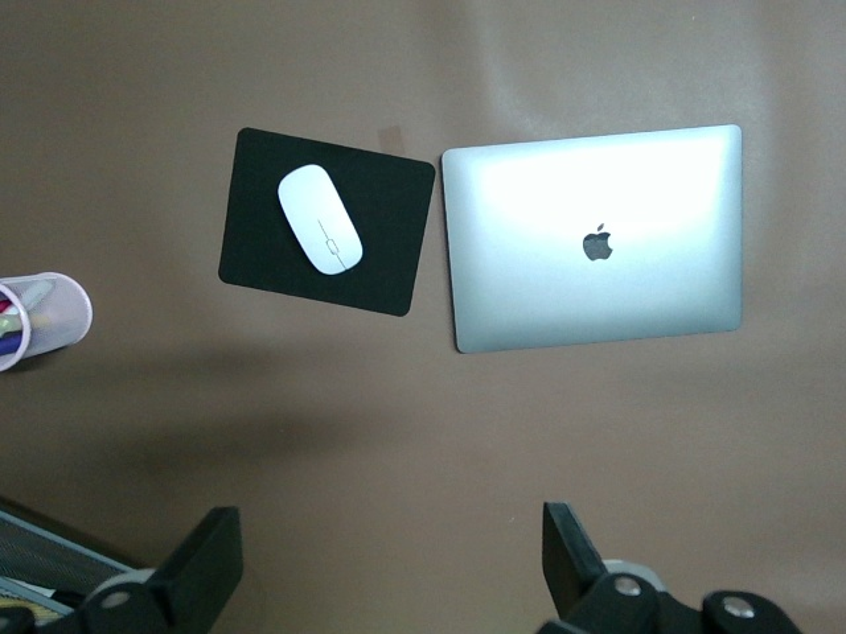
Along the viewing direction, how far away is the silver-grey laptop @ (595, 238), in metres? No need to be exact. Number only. 0.53
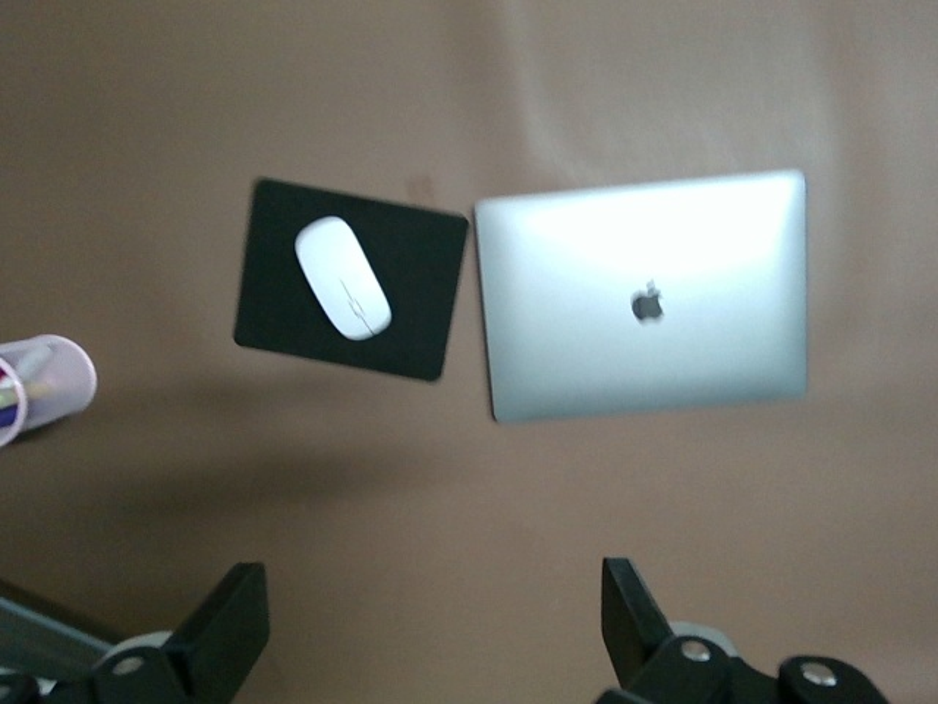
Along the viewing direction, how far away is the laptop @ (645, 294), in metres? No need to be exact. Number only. 0.53
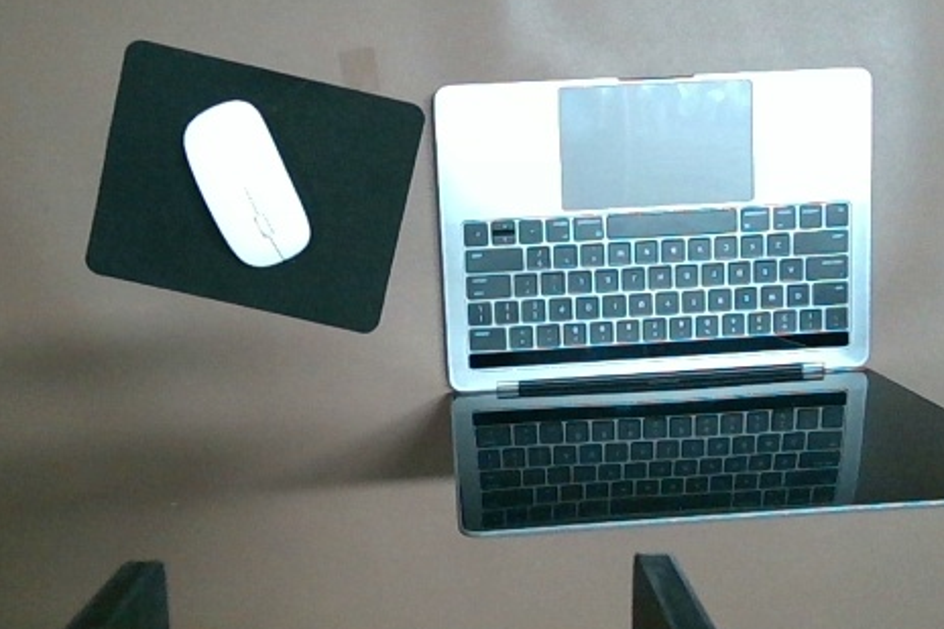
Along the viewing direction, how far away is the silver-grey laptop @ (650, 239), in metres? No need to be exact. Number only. 0.55
